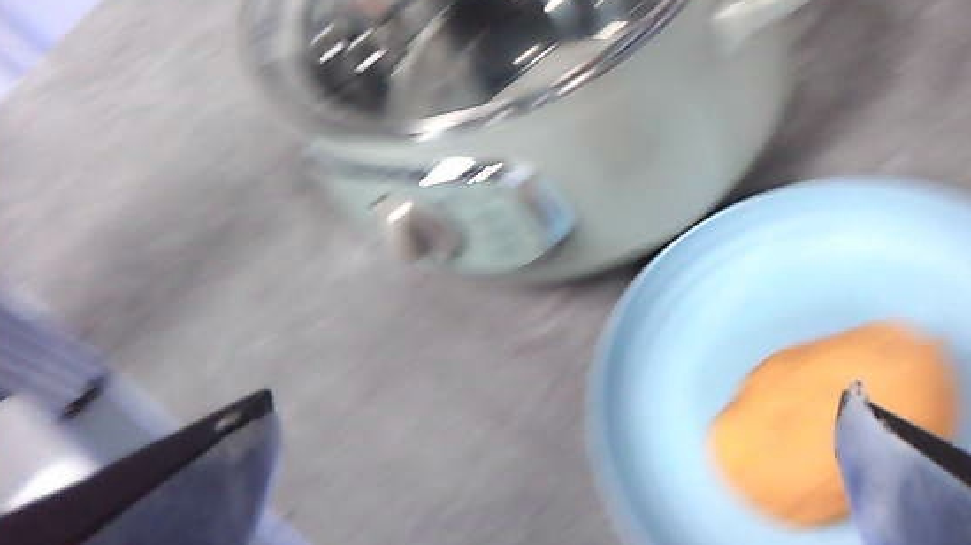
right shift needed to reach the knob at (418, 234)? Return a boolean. False
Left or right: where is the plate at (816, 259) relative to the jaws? Right.
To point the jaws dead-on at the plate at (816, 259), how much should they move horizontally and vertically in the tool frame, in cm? Right by 12 cm and down by 6 cm.
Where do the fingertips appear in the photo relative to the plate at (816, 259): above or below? Below.
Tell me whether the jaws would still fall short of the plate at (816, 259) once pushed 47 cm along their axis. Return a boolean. False
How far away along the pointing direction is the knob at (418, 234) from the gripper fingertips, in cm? 21 cm.
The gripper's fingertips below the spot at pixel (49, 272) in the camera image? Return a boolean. True.
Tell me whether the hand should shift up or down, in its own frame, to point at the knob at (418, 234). Down.
